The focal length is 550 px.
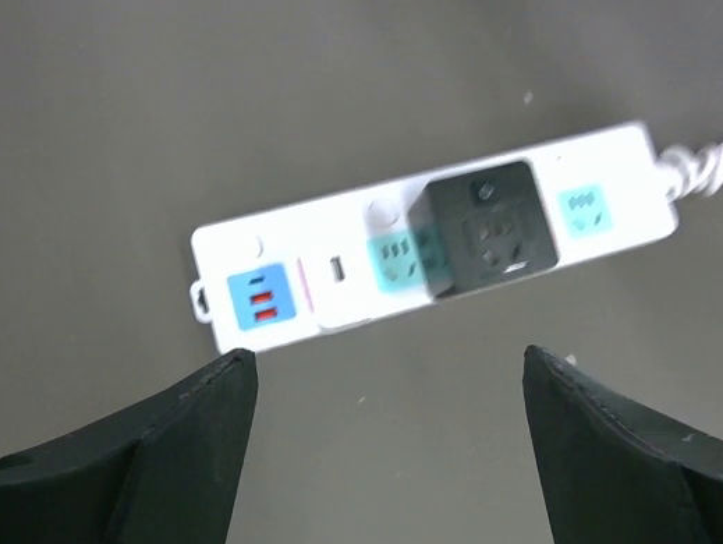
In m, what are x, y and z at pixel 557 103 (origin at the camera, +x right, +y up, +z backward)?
(0.141, 0.120, -0.387)

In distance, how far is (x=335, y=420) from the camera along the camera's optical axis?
338 millimetres

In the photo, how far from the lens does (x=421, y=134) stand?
14.76 inches

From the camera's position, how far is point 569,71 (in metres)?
0.392

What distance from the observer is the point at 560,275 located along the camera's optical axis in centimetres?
36.5

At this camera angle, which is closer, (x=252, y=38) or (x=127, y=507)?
(x=127, y=507)

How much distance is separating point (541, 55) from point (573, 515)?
36.5 centimetres

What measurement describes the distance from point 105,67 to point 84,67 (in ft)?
0.043

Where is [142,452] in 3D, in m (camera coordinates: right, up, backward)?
(-0.034, -0.028, -0.084)

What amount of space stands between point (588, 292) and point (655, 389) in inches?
3.16

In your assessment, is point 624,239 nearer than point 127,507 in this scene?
No

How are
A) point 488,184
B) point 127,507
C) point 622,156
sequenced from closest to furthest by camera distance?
point 127,507 → point 488,184 → point 622,156

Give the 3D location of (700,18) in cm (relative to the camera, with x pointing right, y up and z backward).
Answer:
(25.9, 19.4, -40.9)

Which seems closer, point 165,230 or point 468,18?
point 165,230

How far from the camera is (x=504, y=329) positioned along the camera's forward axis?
35.6 cm

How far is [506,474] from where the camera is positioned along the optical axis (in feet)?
1.117

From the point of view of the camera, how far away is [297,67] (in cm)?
37.7

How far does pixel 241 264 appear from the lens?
0.321 metres

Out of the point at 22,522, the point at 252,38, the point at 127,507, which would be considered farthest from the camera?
the point at 252,38

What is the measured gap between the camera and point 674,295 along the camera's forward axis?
0.369m

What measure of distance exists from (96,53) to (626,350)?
40.5cm

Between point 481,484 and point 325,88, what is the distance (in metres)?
0.281

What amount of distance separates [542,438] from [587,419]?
0.112ft
